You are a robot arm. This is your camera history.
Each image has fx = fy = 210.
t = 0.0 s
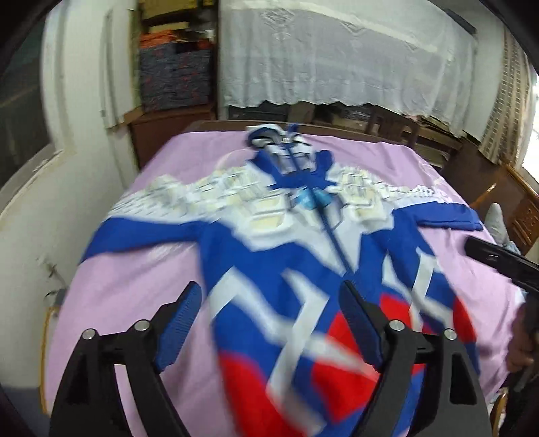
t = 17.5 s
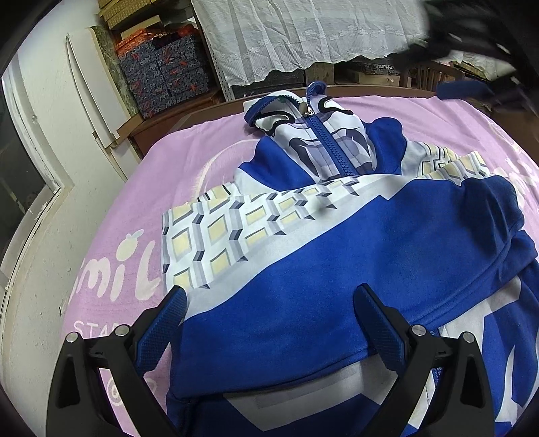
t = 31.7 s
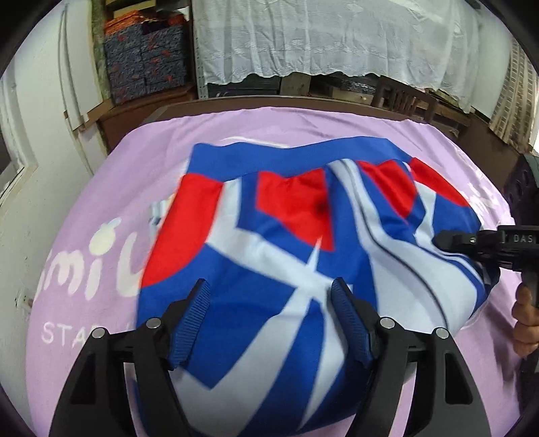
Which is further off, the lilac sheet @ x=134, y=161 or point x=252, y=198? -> The lilac sheet @ x=134, y=161
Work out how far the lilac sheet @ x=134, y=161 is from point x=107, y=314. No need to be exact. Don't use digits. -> Nine inches
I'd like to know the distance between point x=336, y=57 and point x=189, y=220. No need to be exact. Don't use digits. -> Forty-four inches
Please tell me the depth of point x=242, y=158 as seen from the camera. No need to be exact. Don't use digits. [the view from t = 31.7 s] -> Seven inches
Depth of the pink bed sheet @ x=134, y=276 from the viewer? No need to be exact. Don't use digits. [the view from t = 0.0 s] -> Eight inches
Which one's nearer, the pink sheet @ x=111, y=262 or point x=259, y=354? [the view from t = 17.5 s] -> Point x=259, y=354
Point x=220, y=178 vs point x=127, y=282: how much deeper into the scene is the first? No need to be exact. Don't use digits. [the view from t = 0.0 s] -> Six inches
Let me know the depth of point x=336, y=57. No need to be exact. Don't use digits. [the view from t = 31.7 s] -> Twenty-nine inches
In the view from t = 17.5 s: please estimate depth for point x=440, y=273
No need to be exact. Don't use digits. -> Four inches
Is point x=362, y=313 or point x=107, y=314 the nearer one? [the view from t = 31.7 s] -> Point x=362, y=313
